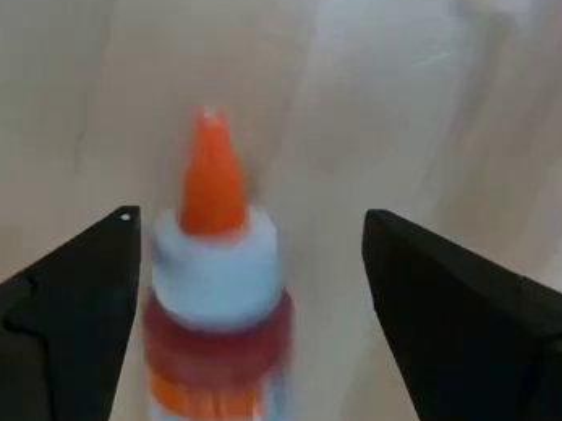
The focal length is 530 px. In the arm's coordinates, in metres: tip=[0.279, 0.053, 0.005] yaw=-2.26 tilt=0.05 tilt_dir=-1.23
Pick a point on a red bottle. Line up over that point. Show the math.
Red bottle: at (216, 300)
Where the gripper would land: (249, 200)
Error right in the image ≈ -0.008 m
Error up in the image ≈ -0.016 m
Image right, in the arm's axes = (cos(yaw), sin(yaw)) = (cos(-2.26), sin(-2.26)) = (-0.636, -0.772)
Image up, in the arm's axes = (-sin(yaw), cos(yaw)) = (0.772, -0.636)
Move = error right · image right + error up · image up = -0.008 · (-0.636, -0.772) + (-0.016) · (0.772, -0.636) = (-0.007, 0.016) m
New position = tip + move = (0.279, 0.053) + (-0.007, 0.016) = (0.272, 0.069) m
Distance to move = √((-0.007)² + 0.016²) = 0.017 m
Lined up already (within 0.02 m)? 0.017 < 0.02, so yes
